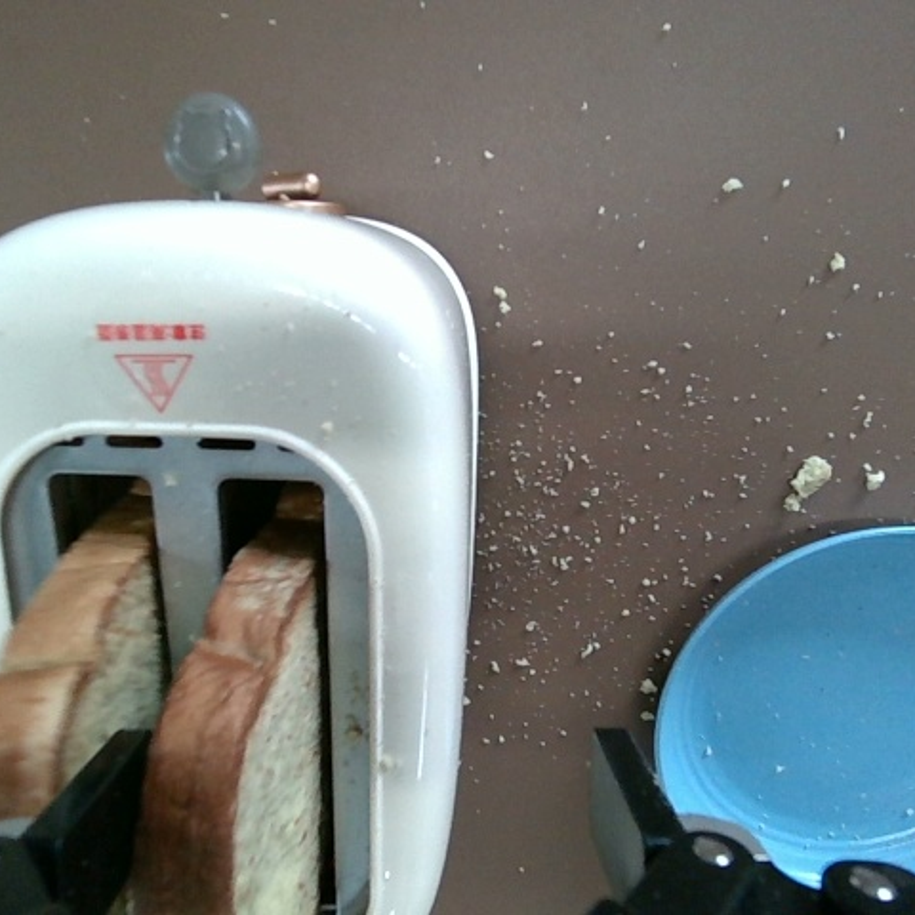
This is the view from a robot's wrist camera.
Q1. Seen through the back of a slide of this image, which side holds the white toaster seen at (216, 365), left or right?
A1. Right.

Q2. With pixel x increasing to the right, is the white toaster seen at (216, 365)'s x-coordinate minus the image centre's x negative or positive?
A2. Negative.

